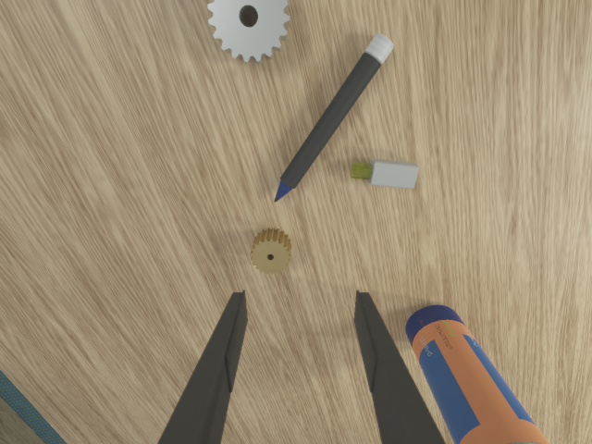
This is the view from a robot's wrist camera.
**Can you estimate how far the plug @ [386, 173] is from the gear @ [271, 251]?
A. 4.3 inches
B. 2.5 inches**
A

**How far into the scene is the marker @ [335, 113], counting from the camera?
A. 16.4 inches
B. 4.4 inches
C. 2.3 inches
D. 8.5 inches**
D

**What depth does the camera see the plug @ [386, 173] at?
A. 19.1 inches
B. 13.3 inches
C. 9.2 inches**
C

**Does the gear @ [271, 251] fall at a range of less than 7 inches from the camera?
A. Yes
B. No**
B

**How far is the marker @ [335, 113] located from the can @ [467, 382]?
A. 39.2 inches
B. 8.4 inches
C. 18.2 inches
D. 84.6 inches**
B

**Please estimate how far the spot at pixel [451, 11] lies from the spot at pixel [371, 101].
A. 10.1 inches
B. 18.8 inches
C. 2.9 inches
D. 5.4 inches**
C

**Let me know the depth of the can @ [467, 382].
A. 14.5 inches
B. 8.7 inches**
B

**The spot at pixel [350, 144] is how far from the camera?
A. 17.4 inches
B. 5.1 inches
C. 9.4 inches**
C

